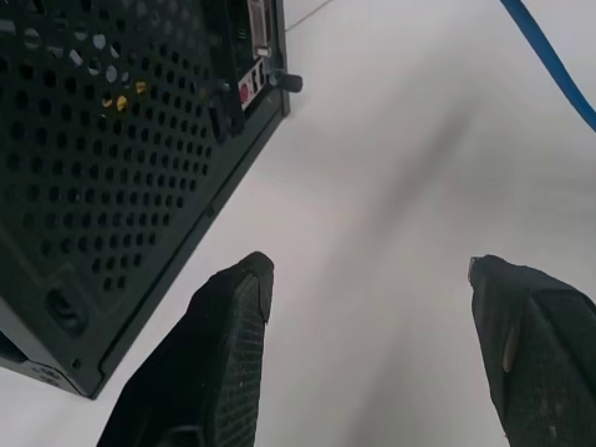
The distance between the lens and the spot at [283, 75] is 26 cm.
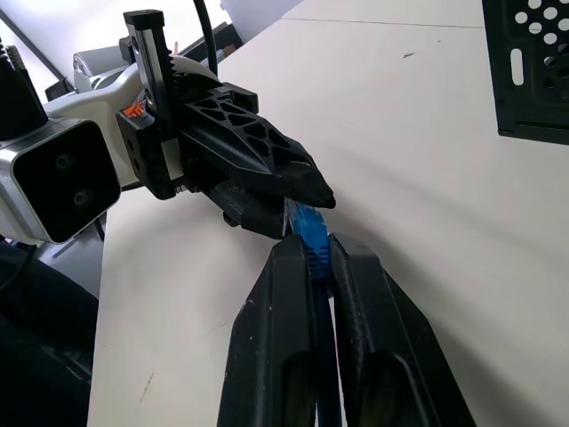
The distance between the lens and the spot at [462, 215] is 18 cm.
